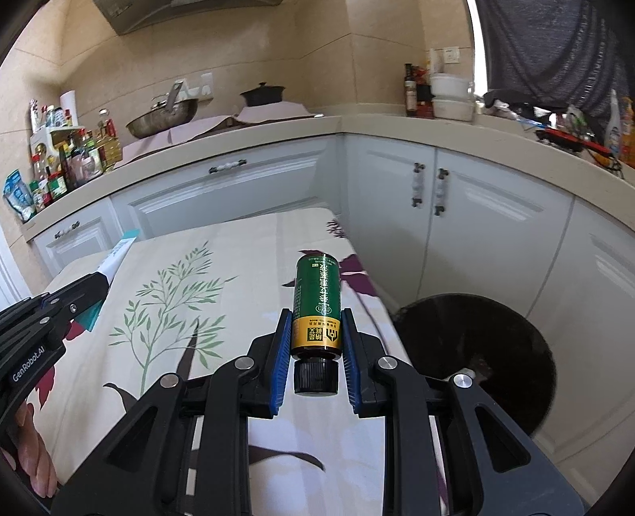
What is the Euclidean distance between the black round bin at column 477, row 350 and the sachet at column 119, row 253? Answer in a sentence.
The distance separating the black round bin at column 477, row 350 and the sachet at column 119, row 253 is roughly 49.8cm.
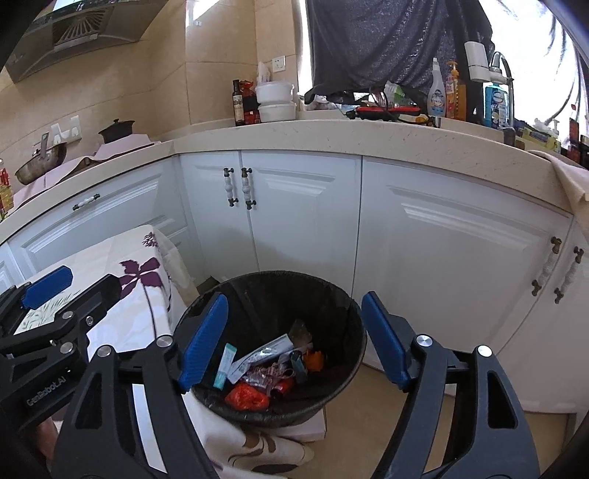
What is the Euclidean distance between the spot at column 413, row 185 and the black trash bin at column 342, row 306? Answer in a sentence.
The distance separating the spot at column 413, row 185 and the black trash bin at column 342, row 306 is roughly 23.2cm.
